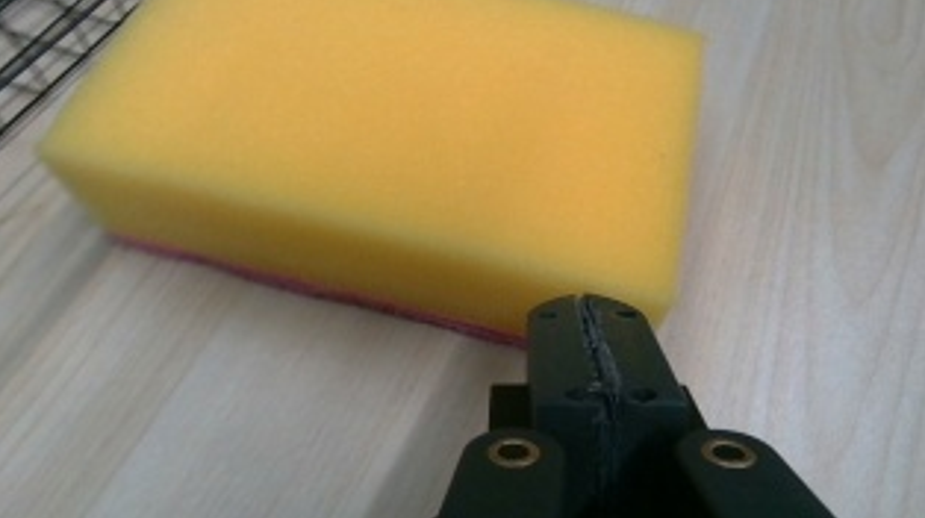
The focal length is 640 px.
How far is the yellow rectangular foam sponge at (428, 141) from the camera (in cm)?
11.9
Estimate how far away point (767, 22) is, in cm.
18.7
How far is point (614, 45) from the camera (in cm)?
13.7
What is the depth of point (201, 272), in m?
0.130
